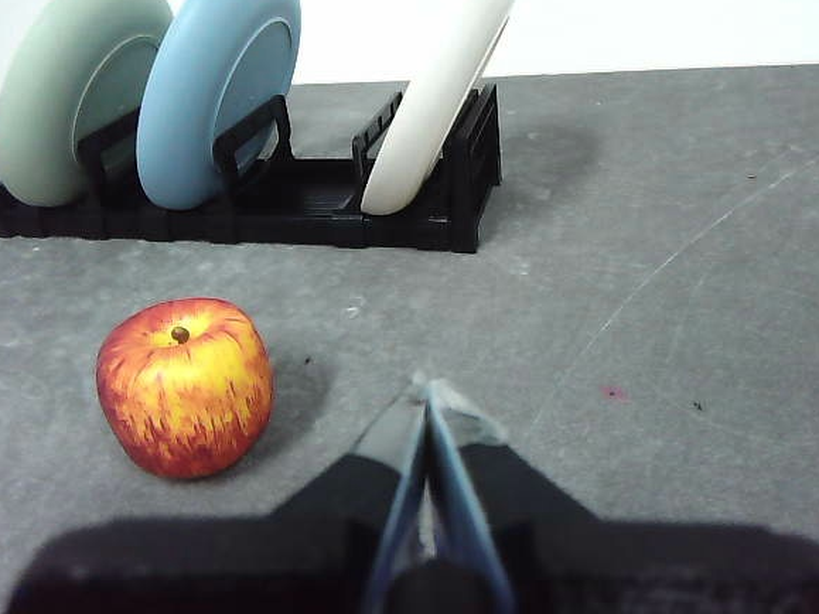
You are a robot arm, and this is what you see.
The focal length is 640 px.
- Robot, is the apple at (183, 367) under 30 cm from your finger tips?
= yep
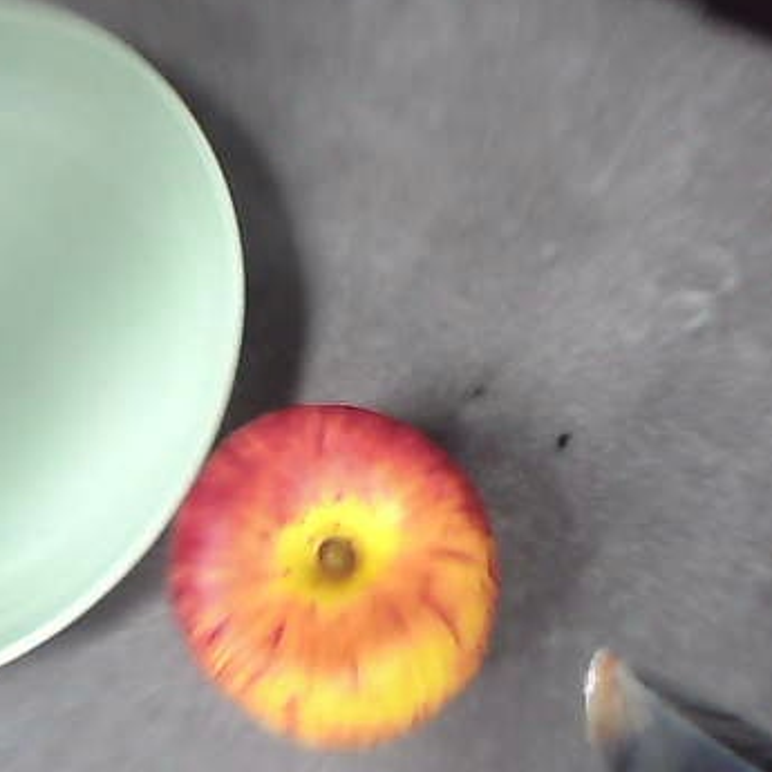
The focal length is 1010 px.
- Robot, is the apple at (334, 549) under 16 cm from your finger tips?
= yep
